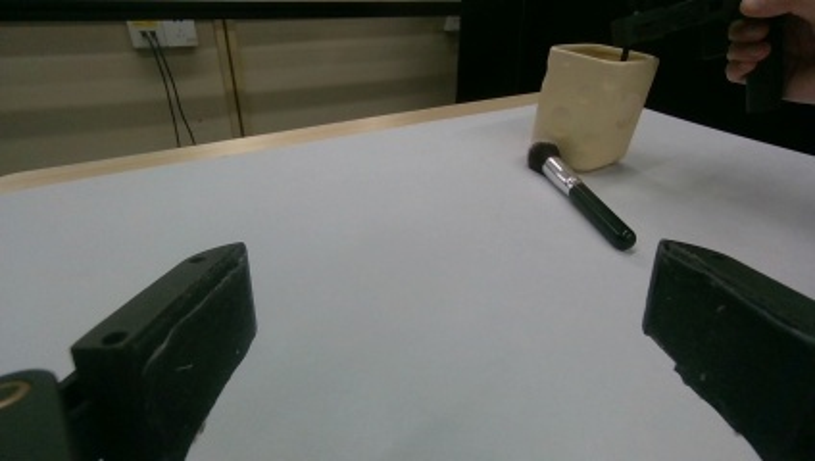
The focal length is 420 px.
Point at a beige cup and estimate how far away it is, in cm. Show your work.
Location: (594, 87)
Edges: (541, 95), (636, 118)
Size in pixels = √((636 - 541)² + (118 - 95)²) = 98 px
Real size ≈ 9.5 cm
Depth = focal length × real size / size in pixels = 420 × 9.5 / 98 = 40.7 cm
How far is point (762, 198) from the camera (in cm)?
40.0
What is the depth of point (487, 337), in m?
0.23
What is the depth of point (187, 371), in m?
0.07
